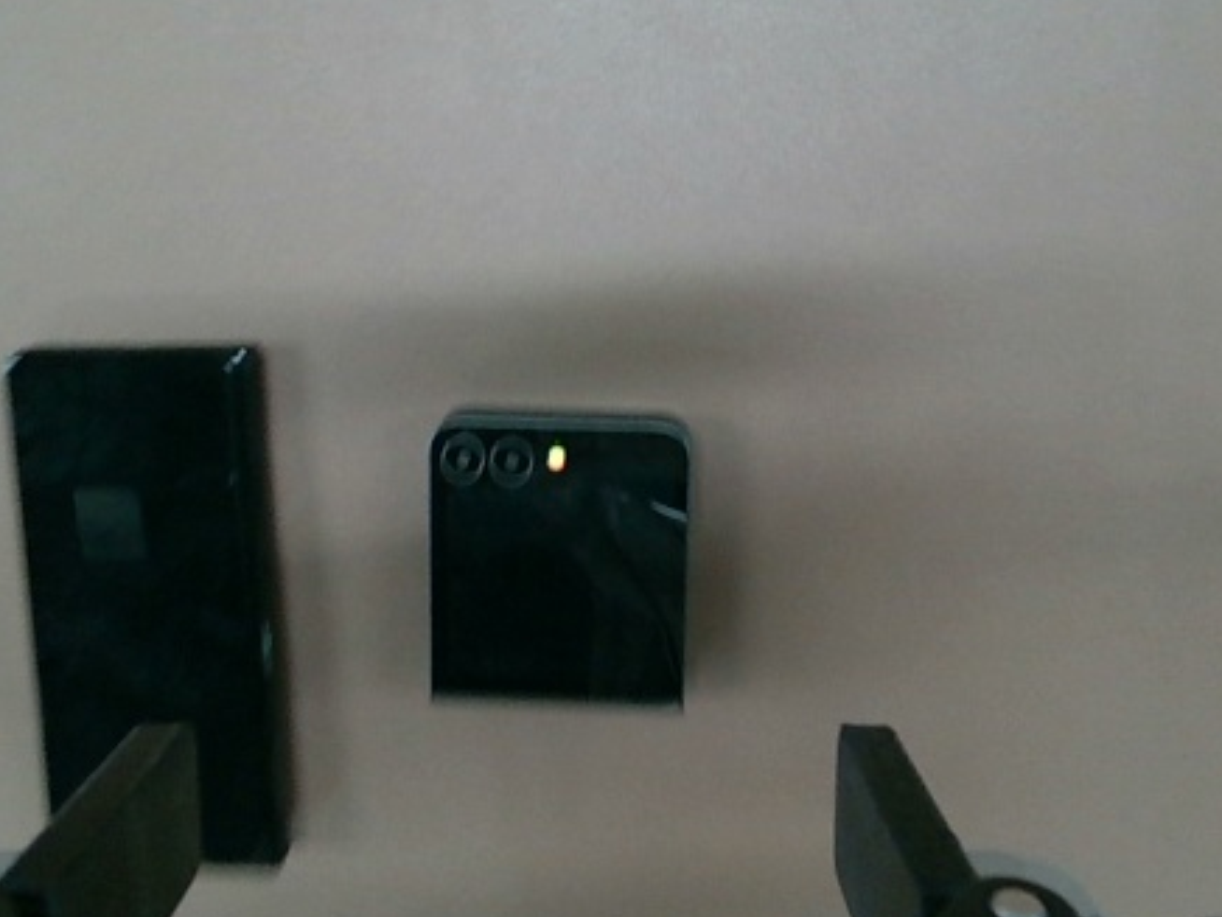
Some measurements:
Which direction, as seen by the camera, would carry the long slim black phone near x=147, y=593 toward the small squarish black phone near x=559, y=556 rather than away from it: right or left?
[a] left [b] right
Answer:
b
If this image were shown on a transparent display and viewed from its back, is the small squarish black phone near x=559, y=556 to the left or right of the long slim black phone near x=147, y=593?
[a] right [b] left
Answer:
b
